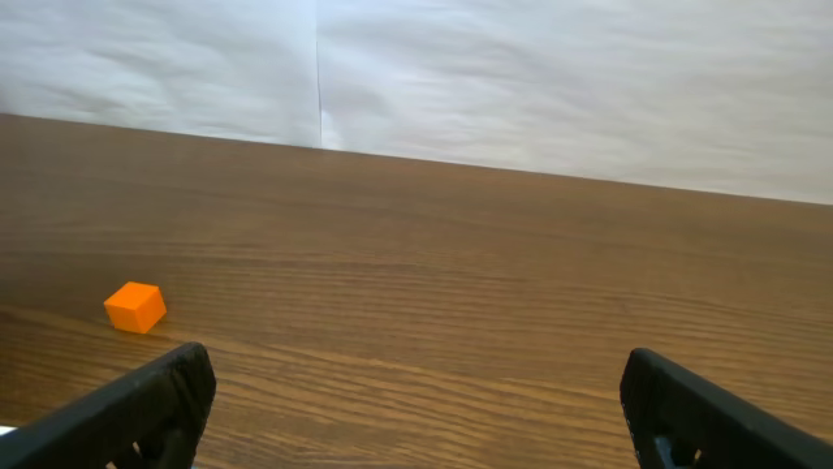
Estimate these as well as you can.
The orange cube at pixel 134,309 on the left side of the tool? Yes.
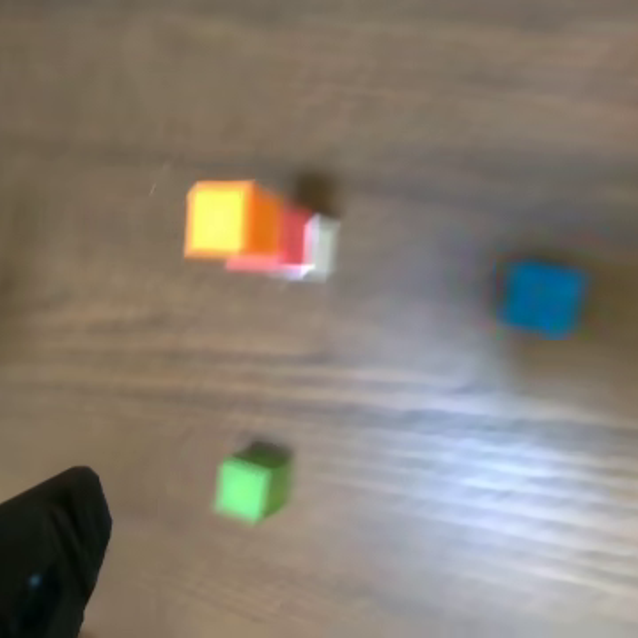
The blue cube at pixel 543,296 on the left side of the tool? No.
